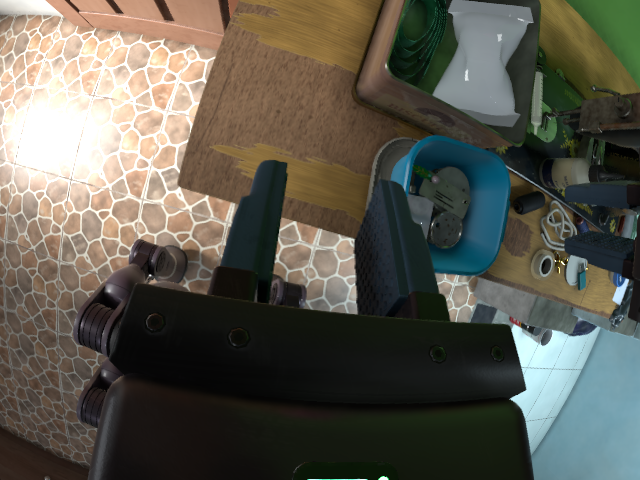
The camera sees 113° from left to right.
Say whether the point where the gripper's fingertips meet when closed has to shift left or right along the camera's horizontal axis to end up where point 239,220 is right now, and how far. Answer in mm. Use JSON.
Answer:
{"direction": "left", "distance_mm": 25}

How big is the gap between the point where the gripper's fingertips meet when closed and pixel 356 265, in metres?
0.028

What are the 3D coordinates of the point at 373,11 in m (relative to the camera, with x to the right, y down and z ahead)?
(0.058, -0.248, 0.289)

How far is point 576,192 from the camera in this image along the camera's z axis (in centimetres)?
15.9

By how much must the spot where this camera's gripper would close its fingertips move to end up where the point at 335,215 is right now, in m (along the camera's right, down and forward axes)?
(0.013, -0.011, 0.189)

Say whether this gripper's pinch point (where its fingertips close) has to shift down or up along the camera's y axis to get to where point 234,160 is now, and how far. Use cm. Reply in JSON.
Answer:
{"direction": "up", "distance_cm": 6.1}

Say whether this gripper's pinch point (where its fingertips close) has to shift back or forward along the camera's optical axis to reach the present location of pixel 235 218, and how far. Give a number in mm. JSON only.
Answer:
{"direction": "back", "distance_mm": 40}

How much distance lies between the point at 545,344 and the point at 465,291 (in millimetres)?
577

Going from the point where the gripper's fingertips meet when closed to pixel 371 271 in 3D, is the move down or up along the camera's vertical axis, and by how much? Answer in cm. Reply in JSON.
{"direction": "down", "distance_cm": 2.5}

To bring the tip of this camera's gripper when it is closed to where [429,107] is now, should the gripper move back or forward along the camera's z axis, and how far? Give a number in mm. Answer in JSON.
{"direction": "forward", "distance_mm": 123}

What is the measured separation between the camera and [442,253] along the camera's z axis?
1.083ft

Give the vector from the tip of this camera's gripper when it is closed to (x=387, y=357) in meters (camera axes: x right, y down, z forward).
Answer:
(0.012, 0.038, -0.067)

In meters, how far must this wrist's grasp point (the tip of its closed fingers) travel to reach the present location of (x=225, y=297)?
0.069

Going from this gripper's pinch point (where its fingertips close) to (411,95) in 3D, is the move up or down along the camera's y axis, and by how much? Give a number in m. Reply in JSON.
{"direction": "up", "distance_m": 0.106}

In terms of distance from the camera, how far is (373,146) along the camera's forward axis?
1.034ft

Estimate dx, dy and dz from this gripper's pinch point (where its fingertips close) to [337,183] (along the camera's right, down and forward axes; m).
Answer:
(0.015, -0.042, 0.184)

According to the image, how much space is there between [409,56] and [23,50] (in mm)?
1456

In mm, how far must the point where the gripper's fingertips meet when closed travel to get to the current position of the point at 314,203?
185

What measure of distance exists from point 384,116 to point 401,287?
0.269m

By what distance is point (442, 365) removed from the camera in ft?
0.212
